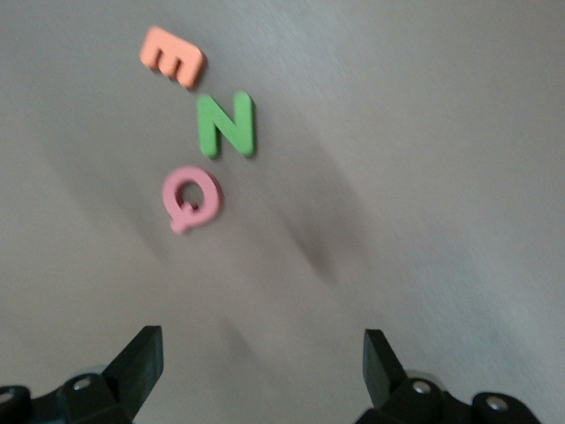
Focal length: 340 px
**Suppose the planner flips the frame vertically. Which side, right or left, holds the pink letter at pixel (187, 215)?**
Left.

**After mirroring the image left-to-right, which would appear higher, the green letter at pixel (214, 121) or the pink letter at pixel (187, 215)?**
The green letter.

**Trimming the image from the top edge downward, which of the pink letter at pixel (187, 215) or the green letter at pixel (214, 121) stays visible longer?**
The pink letter.

